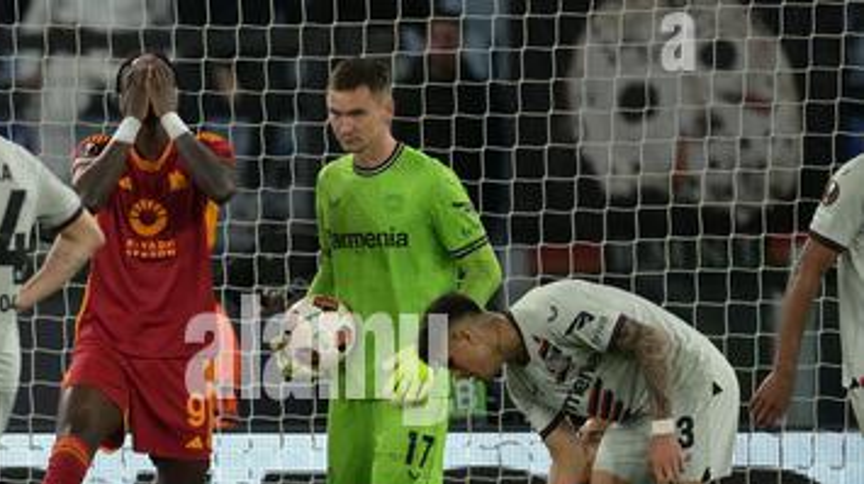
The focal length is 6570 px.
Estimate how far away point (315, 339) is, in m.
20.797
